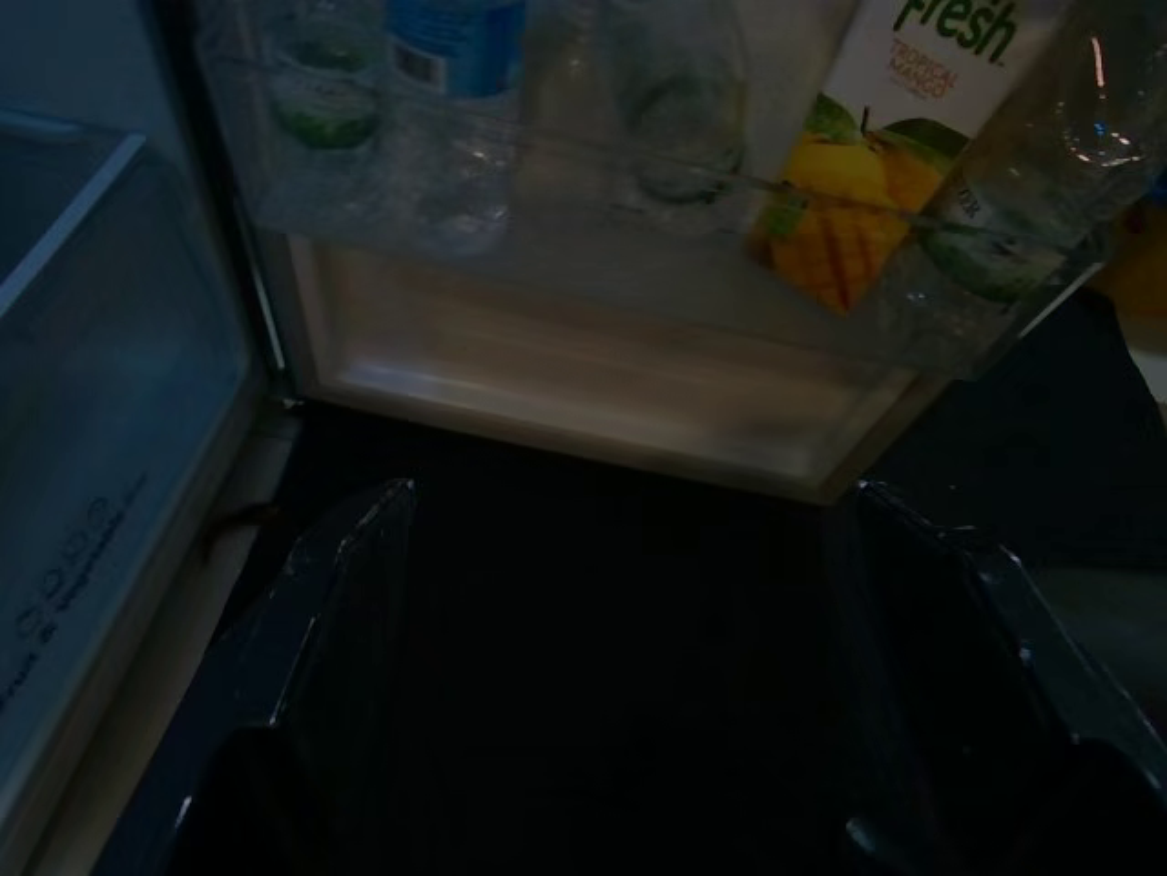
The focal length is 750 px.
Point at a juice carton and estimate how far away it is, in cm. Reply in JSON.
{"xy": [925, 68], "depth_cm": 31.2}
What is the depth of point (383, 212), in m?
0.374
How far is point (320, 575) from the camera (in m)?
0.078
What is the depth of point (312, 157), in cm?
35.5
